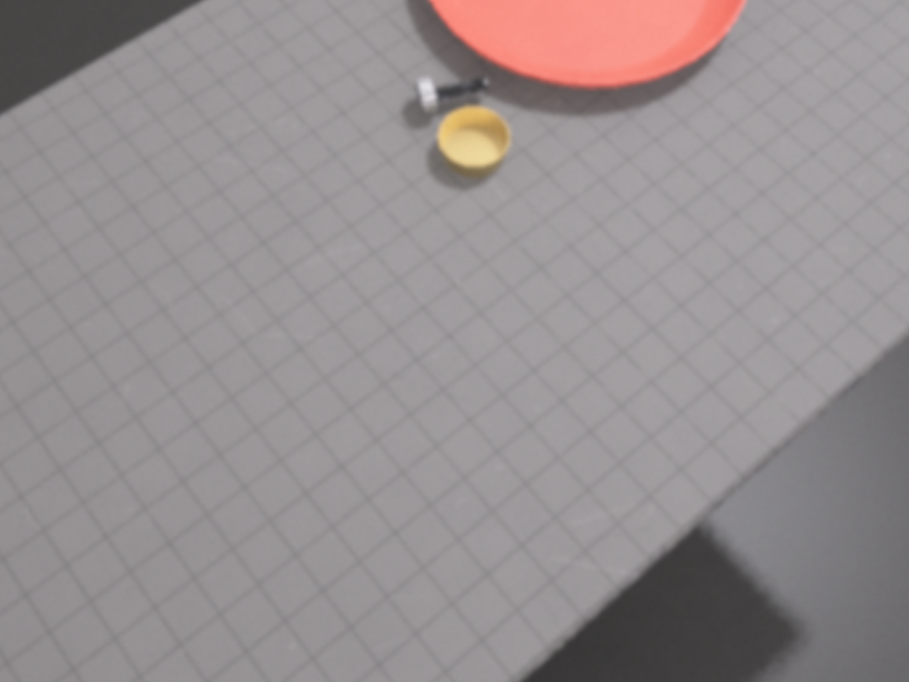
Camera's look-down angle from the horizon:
65 deg
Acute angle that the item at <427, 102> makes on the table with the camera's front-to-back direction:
73 deg
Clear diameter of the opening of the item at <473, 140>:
5.2 cm
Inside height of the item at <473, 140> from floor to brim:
1.9 cm
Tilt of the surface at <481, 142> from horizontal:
1 deg
